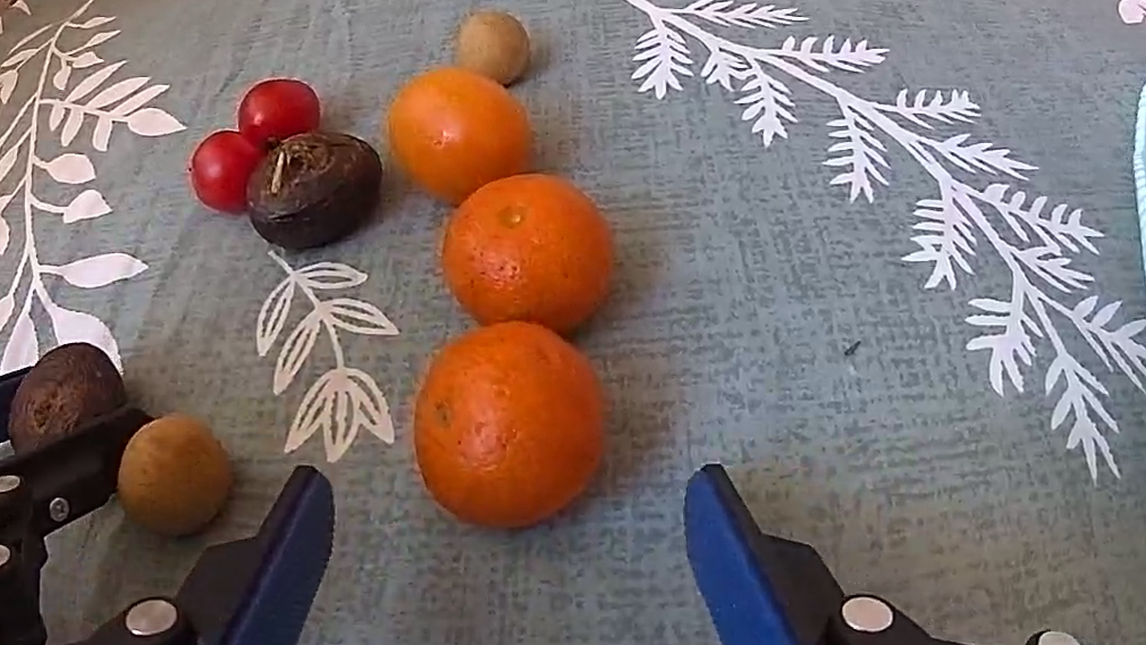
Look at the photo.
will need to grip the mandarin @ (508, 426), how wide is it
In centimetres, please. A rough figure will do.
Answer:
Best guess: 4 centimetres.
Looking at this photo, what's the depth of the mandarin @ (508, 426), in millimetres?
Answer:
Looks like 118 millimetres.
